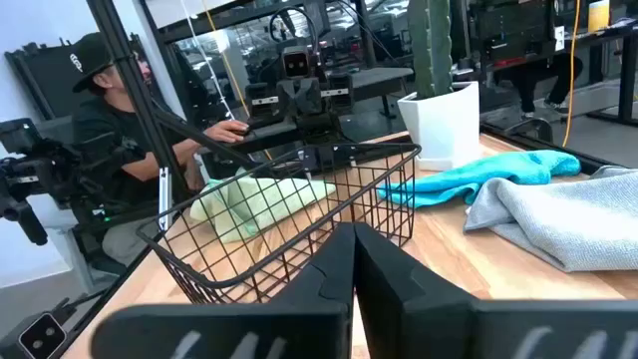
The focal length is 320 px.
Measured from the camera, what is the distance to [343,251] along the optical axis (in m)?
0.08

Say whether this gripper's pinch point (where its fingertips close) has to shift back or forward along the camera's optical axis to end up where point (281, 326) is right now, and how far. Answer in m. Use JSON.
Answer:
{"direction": "back", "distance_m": 0.074}

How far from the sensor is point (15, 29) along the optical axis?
5.168 feet

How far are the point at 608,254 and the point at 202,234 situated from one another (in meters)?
0.56

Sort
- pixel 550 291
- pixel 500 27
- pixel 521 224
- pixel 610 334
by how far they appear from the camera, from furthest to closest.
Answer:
pixel 500 27
pixel 521 224
pixel 550 291
pixel 610 334

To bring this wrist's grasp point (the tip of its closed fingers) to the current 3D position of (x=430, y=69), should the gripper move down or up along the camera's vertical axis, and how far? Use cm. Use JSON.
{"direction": "up", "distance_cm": 21.7}

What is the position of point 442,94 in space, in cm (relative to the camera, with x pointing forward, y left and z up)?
(59.6, -22.2, 15.9)

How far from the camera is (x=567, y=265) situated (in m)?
0.31

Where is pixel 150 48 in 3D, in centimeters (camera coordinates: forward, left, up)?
(158.0, 84.6, 65.0)

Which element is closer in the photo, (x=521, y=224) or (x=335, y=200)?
(x=521, y=224)

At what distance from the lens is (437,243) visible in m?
0.40

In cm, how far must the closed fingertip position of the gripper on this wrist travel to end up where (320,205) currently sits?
46.3

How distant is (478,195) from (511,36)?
8.402 ft

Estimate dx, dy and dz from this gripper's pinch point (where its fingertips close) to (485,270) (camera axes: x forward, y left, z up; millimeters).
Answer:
(228, -161, -76)

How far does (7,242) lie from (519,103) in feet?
11.76

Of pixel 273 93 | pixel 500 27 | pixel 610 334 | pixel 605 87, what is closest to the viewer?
pixel 610 334

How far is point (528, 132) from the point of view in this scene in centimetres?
62.7

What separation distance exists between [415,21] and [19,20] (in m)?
2.00

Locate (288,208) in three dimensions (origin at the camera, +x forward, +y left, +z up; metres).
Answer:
(0.552, 0.057, -0.048)

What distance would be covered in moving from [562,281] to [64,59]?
204.6 cm

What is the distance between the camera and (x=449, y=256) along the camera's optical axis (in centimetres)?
37.2

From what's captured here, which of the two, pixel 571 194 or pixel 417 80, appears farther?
pixel 417 80

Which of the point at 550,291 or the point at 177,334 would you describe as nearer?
the point at 177,334

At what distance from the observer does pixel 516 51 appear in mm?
2421

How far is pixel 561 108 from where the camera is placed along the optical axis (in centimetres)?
285.7

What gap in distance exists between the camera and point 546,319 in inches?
1.36

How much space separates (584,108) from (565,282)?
3.44m
